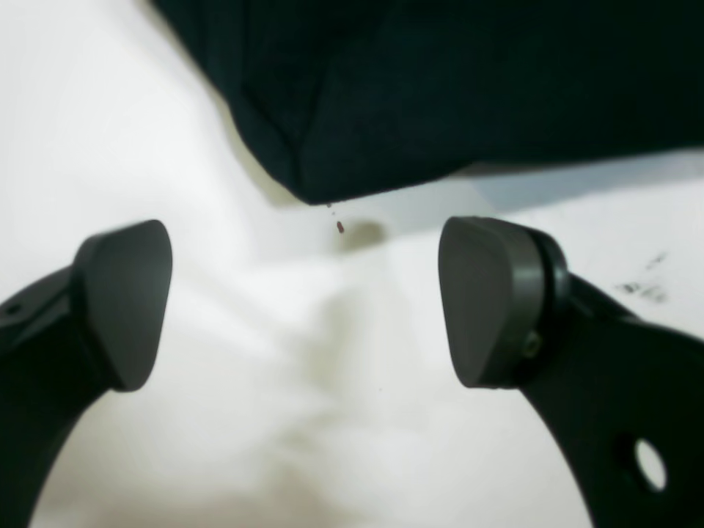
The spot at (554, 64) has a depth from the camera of 15.6 cm.
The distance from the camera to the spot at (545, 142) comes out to 16.1 cm.
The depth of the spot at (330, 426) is 20.2 cm.
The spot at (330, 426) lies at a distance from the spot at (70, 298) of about 16.0 cm.
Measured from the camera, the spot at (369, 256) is 18.6 cm away.
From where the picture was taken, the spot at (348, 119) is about 17.8 cm away.
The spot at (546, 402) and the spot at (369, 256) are 11.5 cm apart.
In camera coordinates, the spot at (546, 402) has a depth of 7.8 cm.
